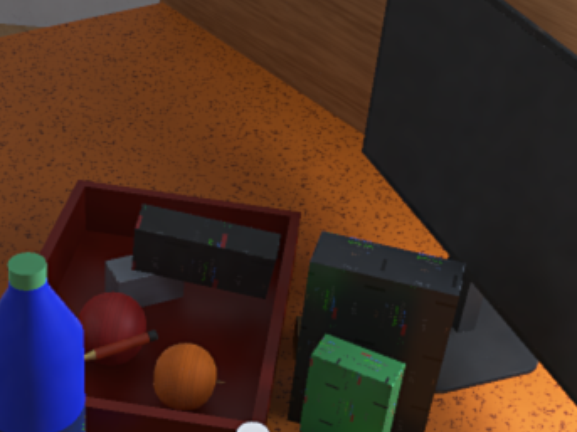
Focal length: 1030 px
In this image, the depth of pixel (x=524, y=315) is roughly 112.1 cm.
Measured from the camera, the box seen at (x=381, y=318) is 103.0 cm away.
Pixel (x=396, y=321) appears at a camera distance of 102.7 cm.
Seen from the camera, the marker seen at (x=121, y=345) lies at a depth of 112.3 cm.
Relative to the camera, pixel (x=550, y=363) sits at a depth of 108.7 cm.
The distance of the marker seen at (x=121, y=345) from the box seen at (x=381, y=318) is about 29.4 cm.
